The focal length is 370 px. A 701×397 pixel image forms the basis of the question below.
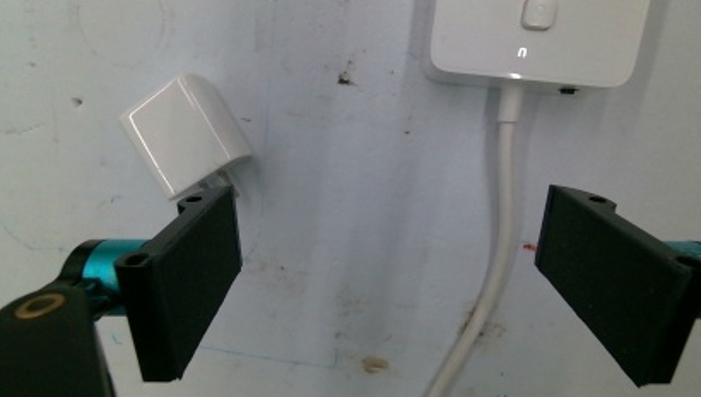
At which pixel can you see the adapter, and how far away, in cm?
[185, 132], 18.4 cm

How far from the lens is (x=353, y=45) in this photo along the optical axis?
192 mm

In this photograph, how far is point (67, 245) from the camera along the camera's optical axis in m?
0.231

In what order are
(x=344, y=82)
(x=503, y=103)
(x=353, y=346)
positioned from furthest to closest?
1. (x=353, y=346)
2. (x=344, y=82)
3. (x=503, y=103)

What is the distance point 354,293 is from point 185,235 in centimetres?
14.9

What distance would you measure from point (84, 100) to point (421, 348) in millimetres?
241

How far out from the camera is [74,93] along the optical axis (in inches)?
8.39

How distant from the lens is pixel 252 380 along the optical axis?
23.3cm

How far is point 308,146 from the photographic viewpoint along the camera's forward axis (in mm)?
203

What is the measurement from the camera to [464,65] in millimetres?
161

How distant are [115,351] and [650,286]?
283 millimetres

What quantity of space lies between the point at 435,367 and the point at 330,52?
18.7 centimetres

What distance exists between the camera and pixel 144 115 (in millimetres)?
185

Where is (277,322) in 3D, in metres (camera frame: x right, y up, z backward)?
(-0.044, -0.075, -0.224)

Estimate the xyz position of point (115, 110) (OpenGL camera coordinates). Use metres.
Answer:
(-0.134, 0.050, -0.212)

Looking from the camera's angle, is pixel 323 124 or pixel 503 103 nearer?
pixel 503 103

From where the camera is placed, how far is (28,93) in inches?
8.51

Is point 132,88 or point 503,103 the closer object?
point 503,103
